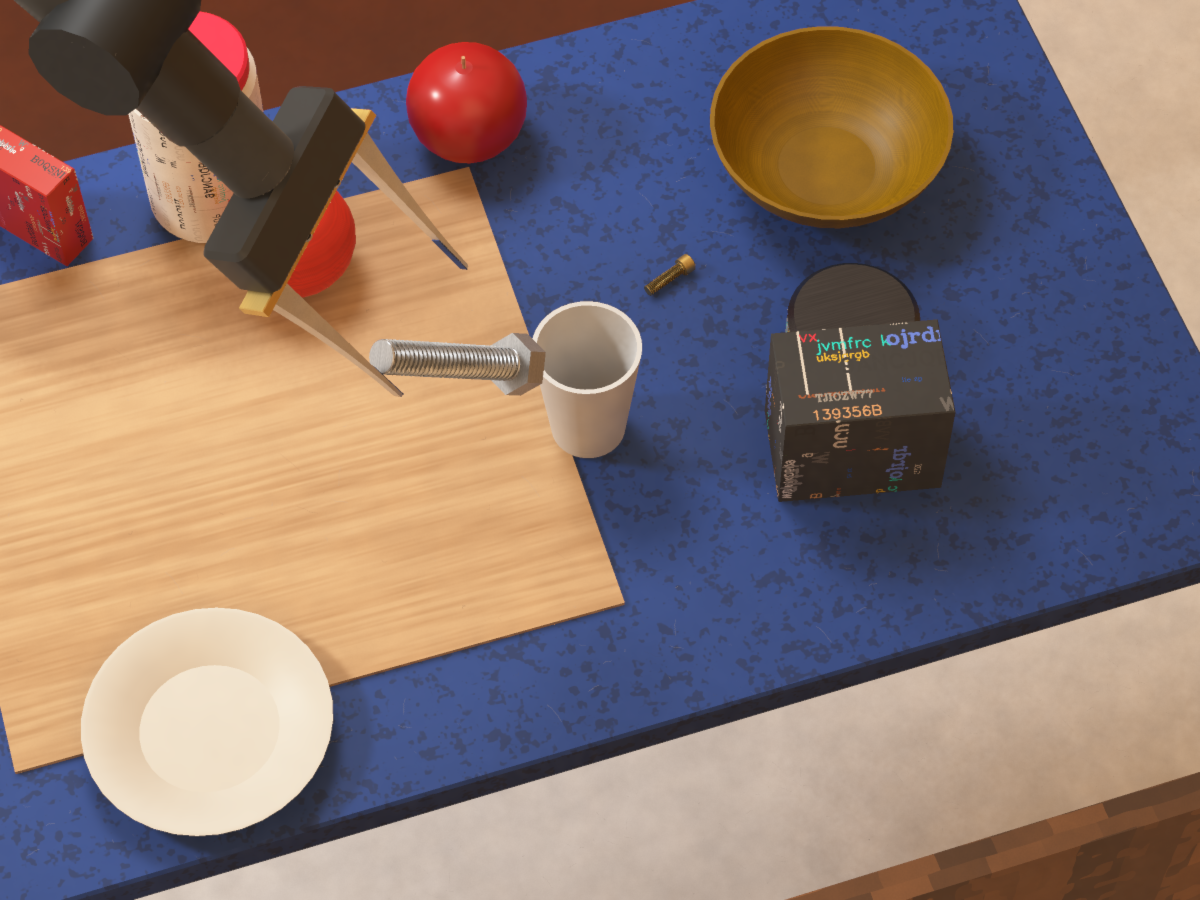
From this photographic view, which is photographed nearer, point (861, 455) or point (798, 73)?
point (861, 455)

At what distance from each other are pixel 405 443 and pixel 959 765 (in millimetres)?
1057

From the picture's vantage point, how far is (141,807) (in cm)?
164.9

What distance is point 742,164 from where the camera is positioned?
1.886 meters

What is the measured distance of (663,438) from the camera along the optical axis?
1797 millimetres

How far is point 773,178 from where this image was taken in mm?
1897

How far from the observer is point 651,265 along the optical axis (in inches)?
73.49

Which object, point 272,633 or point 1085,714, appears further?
point 1085,714

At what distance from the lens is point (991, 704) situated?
2725 mm

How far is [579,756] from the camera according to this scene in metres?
1.694

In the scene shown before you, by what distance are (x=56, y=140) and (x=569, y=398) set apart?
84.9 cm

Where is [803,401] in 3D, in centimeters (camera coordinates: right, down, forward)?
(12.2, -2.9, 170.4)

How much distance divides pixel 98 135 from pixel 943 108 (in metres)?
0.850

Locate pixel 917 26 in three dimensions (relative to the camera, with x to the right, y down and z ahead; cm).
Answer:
(22.1, -29.5, 197.0)

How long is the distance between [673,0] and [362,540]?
2.952 ft

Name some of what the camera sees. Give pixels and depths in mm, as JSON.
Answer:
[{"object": "box", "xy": [858, 410], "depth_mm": 1700}, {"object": "cup", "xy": [588, 362], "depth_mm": 1780}]

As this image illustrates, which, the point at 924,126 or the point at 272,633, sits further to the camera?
the point at 924,126

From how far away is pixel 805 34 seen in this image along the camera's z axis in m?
1.902
